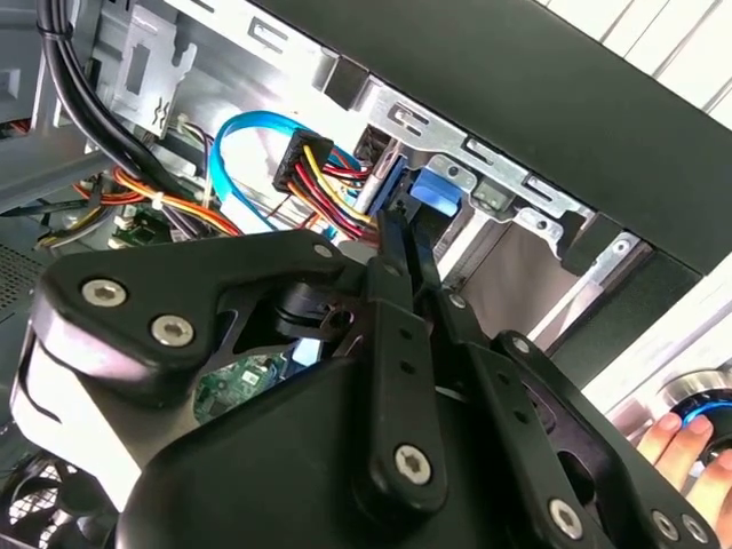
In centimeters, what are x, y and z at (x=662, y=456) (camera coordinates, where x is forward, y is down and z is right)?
(33.7, 14.0, 22.4)

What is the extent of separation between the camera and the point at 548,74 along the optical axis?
12.0cm

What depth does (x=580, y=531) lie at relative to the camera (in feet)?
0.211

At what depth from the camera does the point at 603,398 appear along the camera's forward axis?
379mm

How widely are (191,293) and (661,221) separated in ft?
0.430

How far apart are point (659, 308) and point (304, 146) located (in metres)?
0.134

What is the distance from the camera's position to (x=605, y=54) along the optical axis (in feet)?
0.381

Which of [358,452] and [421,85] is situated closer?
[358,452]

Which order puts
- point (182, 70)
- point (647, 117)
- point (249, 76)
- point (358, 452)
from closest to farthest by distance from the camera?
point (358, 452) → point (647, 117) → point (182, 70) → point (249, 76)

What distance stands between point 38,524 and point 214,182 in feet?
1.079

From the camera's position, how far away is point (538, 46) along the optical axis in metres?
0.117

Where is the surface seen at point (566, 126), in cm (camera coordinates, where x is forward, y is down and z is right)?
(12.5, -4.0, 5.6)

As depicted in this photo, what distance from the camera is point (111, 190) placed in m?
0.312

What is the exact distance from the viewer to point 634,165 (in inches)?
5.00

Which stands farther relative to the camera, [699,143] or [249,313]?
[699,143]

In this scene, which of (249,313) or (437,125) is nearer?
(249,313)

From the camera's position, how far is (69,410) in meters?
0.071

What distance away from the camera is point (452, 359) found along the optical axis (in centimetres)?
10.6

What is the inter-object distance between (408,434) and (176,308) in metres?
0.043

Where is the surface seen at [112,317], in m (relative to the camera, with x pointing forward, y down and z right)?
(0.067, 0.007, -0.038)

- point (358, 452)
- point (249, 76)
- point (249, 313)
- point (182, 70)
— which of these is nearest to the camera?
point (358, 452)

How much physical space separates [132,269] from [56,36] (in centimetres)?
14.7

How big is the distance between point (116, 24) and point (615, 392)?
1.498 feet
